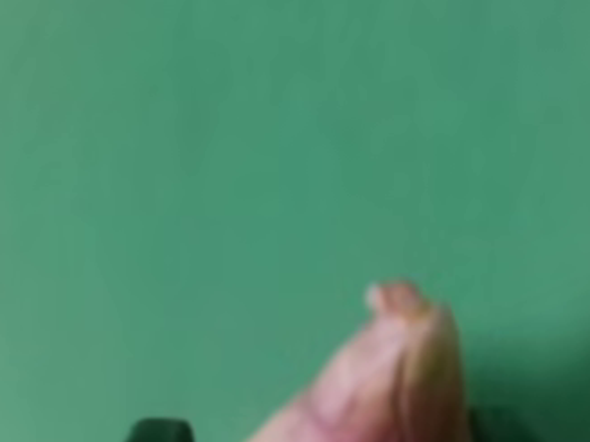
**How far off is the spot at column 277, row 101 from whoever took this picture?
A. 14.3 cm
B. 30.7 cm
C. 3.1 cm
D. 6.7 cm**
A

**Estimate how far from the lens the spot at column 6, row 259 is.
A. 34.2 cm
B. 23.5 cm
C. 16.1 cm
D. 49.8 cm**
C

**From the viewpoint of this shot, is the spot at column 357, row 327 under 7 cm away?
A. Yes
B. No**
B

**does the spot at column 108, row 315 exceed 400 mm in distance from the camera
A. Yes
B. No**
B

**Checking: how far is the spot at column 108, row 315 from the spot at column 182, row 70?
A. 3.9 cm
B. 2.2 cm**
A

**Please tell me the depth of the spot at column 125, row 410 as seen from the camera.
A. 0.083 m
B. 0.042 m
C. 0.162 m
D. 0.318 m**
C

